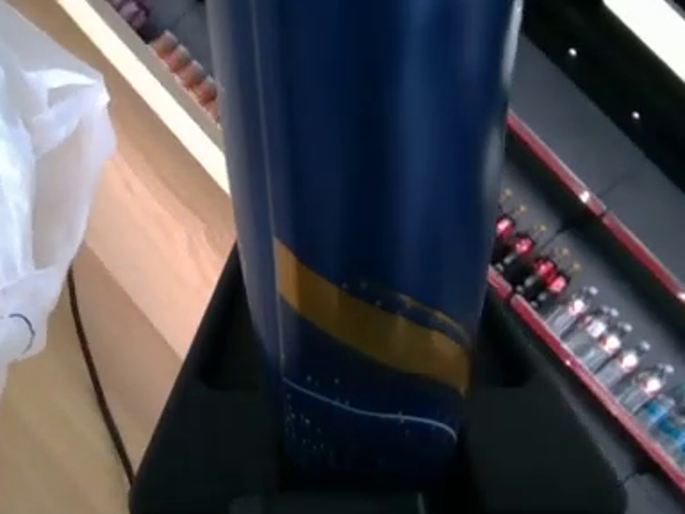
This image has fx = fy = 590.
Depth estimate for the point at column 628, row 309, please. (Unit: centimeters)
Looks like 209 centimeters.

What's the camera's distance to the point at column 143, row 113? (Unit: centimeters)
53 centimeters, roughly.

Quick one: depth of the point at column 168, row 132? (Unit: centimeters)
That's 53 centimeters.

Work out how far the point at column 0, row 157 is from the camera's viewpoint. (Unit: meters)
It's roughly 0.24 meters from the lens.

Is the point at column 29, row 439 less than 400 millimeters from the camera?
yep

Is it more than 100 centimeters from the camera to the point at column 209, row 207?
nope

